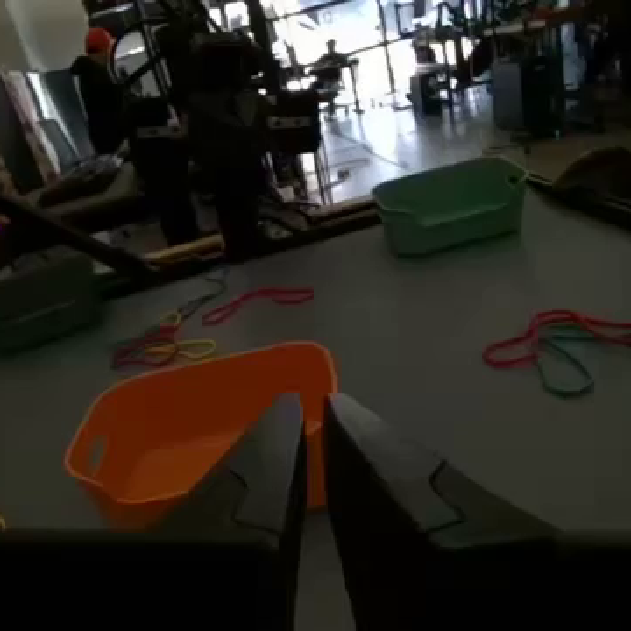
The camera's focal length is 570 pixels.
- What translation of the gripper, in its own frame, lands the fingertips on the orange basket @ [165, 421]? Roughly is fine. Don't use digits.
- eight centimetres to the left; fifteen centimetres down; twenty-five centimetres forward
